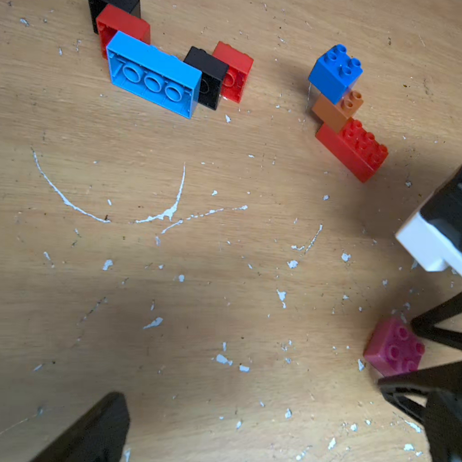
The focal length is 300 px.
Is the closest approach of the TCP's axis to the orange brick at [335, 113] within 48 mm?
no
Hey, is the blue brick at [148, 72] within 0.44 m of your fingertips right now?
yes
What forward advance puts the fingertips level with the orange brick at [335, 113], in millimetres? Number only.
217
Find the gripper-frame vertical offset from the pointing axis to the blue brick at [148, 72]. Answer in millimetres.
up 86
